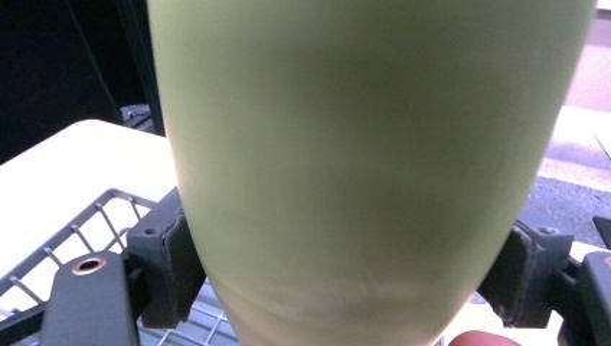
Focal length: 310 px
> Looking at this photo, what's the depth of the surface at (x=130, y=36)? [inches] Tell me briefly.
45.0 in from the camera.
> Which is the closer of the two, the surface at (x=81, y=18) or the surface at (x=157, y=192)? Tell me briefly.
Should be the surface at (x=157, y=192).
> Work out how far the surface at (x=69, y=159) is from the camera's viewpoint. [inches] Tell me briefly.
About 16.1 in.
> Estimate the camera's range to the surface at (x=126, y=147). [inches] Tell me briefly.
16.9 in or so.
